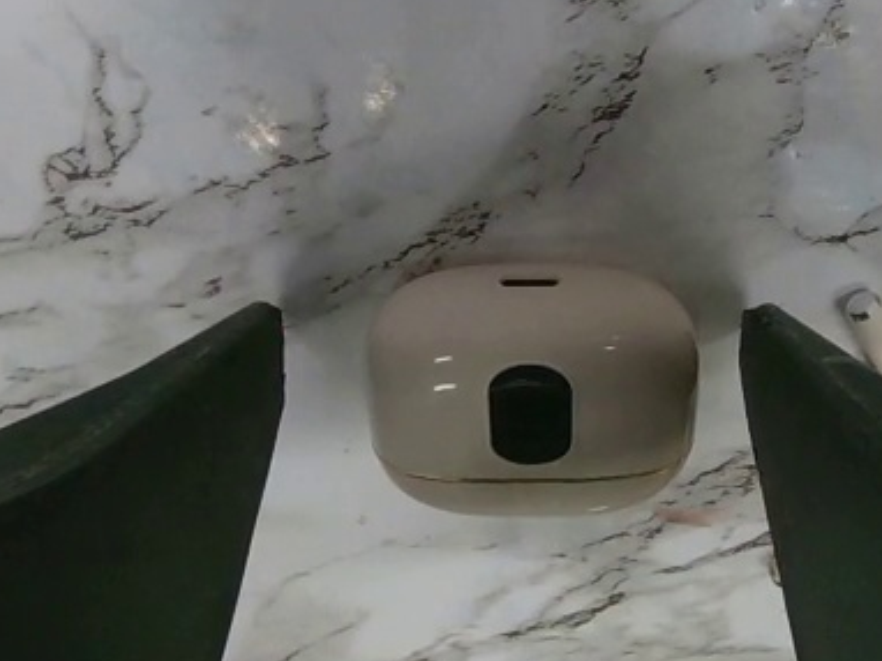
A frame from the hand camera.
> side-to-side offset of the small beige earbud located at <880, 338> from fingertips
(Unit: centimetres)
6.3 centimetres right, more or less.
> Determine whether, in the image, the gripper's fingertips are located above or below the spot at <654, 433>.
The gripper's fingertips appear above the spot at <654, 433> in the image.
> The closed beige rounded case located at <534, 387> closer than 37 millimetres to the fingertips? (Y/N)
Y.
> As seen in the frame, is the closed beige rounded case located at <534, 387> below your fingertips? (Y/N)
Y.
